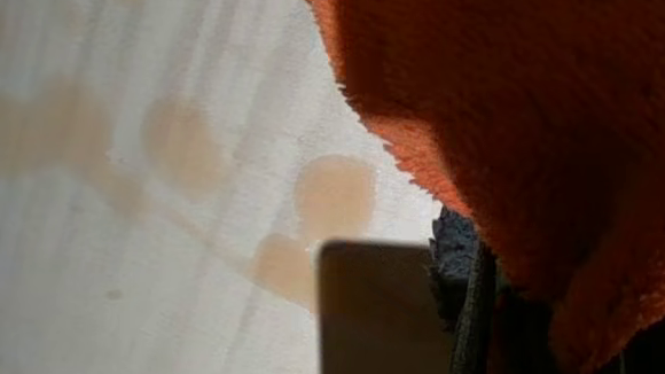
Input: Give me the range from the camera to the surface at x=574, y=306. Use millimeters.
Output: The surface at x=574, y=306 sits about 87 millimeters away.
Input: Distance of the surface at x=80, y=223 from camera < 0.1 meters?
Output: no
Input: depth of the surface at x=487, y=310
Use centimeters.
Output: The depth is 9.6 centimeters.
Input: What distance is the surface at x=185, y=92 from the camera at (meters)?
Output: Roughly 0.177 meters from the viewpoint.
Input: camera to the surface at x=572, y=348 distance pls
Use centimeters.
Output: 8.5 centimeters or so.
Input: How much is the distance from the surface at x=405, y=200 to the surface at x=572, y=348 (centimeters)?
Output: 7.8 centimeters
